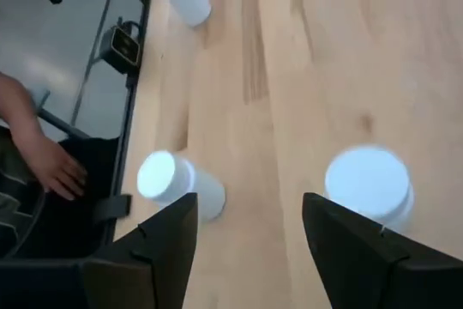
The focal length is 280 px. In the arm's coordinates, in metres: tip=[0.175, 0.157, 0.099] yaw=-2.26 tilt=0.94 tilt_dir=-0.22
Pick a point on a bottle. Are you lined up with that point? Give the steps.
Bottle: pixel (175, 185)
Where the gripper would land if lowered vertically: (321, 241)
Offset right in the image ≈ -0.084 m
Offset up in the image ≈ 0.038 m
Image right, in the arm's axes = (cos(yaw), sin(yaw)) = (cos(-2.26), sin(-2.26)) = (-0.636, -0.772)
Image up, in the arm's axes = (-sin(yaw), cos(yaw)) = (0.772, -0.636)
Move = offset right × image right + offset up × image up = -0.084 × (-0.636, -0.772) + 0.038 × (0.772, -0.636) = (0.083, 0.041) m
Target = tip + move = (0.175, 0.157) + (0.083, 0.041) = (0.258, 0.198) m
Length of the move = √(0.083² + 0.041²) = 0.093 m
Lined up (within 0.02 m)? 0.093 ≥ 0.02, so no
